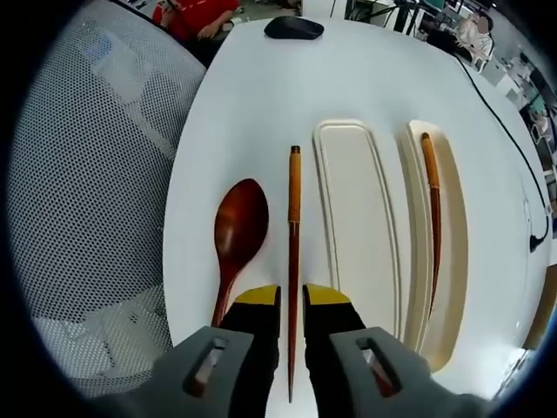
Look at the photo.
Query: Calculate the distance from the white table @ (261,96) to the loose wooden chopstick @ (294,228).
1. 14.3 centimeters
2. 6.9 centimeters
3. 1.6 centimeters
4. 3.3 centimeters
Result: 1.
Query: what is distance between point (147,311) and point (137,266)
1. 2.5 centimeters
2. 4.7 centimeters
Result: 2.
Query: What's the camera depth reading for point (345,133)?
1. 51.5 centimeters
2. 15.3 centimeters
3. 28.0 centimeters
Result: 2.
